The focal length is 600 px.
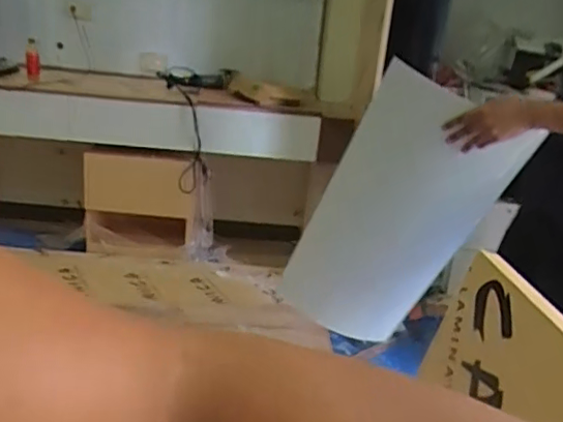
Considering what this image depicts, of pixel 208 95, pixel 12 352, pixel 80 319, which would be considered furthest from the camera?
pixel 208 95

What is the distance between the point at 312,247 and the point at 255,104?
1.205 metres

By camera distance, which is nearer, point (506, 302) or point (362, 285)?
point (506, 302)

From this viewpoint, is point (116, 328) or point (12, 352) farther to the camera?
point (116, 328)

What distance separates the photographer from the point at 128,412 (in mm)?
211

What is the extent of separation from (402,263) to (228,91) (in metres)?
1.363

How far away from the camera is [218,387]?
22.3 centimetres

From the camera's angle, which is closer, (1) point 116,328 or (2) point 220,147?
(1) point 116,328

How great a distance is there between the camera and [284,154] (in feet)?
9.307

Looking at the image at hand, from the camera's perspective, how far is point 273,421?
0.220 metres

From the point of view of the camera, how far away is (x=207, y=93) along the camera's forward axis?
2.671 metres

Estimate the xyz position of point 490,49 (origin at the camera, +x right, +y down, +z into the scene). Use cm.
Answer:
(83.5, -64.9, 244.0)

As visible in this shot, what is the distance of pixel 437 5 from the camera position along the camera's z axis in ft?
7.036

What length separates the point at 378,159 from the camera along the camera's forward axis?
56.33 inches

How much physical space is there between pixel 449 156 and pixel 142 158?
1.696m

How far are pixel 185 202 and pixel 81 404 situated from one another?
8.836 ft

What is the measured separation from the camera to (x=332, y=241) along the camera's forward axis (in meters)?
1.629

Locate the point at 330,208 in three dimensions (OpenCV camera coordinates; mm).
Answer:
(127, -7, 1558)

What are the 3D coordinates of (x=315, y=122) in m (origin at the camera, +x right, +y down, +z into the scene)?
(0.147, -0.387, 2.638)

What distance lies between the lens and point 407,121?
140.3 centimetres

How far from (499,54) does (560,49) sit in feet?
0.724

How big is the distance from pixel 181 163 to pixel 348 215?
1439 millimetres

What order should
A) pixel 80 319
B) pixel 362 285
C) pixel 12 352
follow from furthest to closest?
pixel 362 285
pixel 80 319
pixel 12 352
